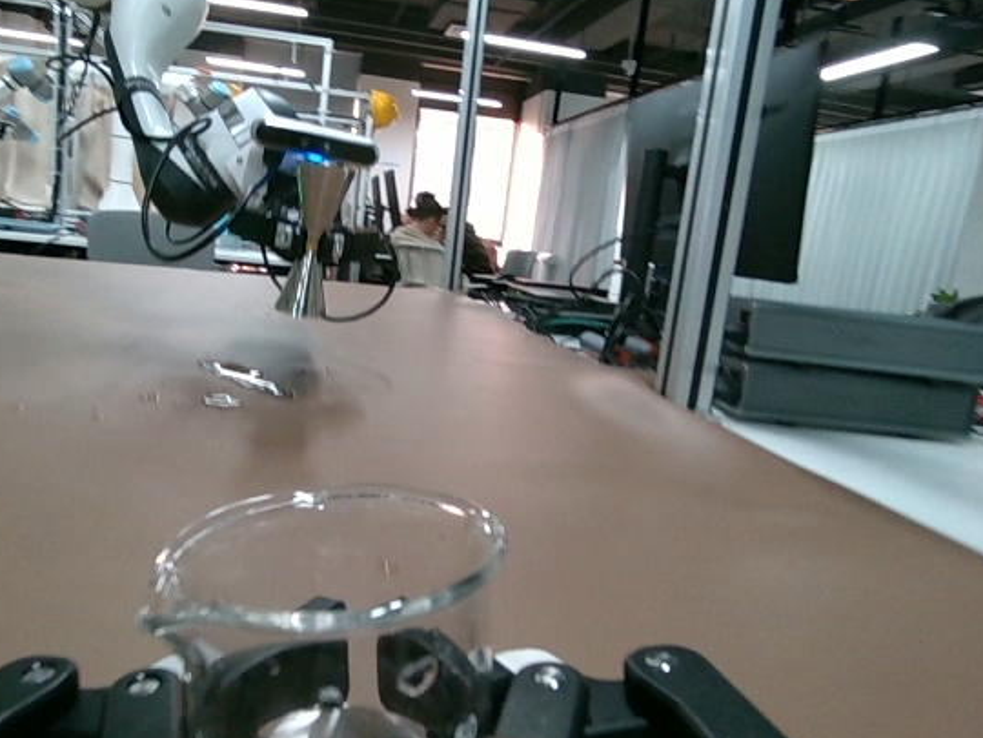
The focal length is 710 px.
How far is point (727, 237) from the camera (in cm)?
62.5
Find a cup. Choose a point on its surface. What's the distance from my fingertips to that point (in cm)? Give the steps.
Where the fingertips would meet: pixel (367, 611), depth ≈ 16.4 cm
Cup: pixel (323, 615), depth ≈ 10.3 cm
Forward = object depth - fingertip depth = 10.3 - 16.4 = -6.1 cm
Right of the fingertips ≈ -0.2 cm
Down from the fingertips ≈ -2.2 cm
Straight-line distance = sqrt(forward^2 + right^2 + down^2) = sqrt((-6.1)^2 + (-0.2)^2 + (-2.2)^2) = 6.5 cm
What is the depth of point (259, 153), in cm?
59.0
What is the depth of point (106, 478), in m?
0.38
